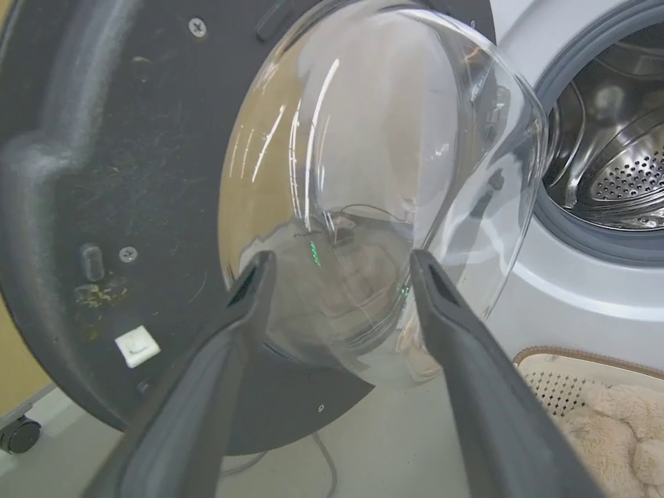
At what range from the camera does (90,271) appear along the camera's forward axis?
0.158 metres

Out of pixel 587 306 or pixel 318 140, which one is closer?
pixel 318 140

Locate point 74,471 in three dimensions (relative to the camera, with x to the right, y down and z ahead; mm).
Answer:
(-454, 392, 602)

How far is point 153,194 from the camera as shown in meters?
0.167

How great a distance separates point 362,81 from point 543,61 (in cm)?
34.2

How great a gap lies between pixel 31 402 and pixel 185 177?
74.7 centimetres

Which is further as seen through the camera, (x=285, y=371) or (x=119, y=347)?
(x=285, y=371)

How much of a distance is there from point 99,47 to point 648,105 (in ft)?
2.968

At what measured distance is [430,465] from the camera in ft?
1.811

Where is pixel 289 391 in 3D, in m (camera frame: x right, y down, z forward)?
(-0.035, 0.119, 0.288)

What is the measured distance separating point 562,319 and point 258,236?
1.753ft

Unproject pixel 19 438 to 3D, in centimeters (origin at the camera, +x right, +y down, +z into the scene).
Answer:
(-57.7, 35.0, 62.8)

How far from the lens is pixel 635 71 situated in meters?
0.597

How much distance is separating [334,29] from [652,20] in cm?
38.2

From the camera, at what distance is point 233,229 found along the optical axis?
197 millimetres

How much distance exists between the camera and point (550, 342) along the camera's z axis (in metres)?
0.548

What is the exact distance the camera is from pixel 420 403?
2.136 ft

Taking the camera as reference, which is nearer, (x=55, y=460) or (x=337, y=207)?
(x=337, y=207)

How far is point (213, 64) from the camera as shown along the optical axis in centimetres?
16.5

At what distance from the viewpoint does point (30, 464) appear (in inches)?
24.27

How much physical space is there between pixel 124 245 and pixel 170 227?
2.2 cm

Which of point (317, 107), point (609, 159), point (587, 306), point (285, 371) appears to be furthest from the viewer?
point (609, 159)

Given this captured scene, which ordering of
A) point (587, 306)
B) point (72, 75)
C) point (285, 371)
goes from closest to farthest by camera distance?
point (72, 75) < point (285, 371) < point (587, 306)
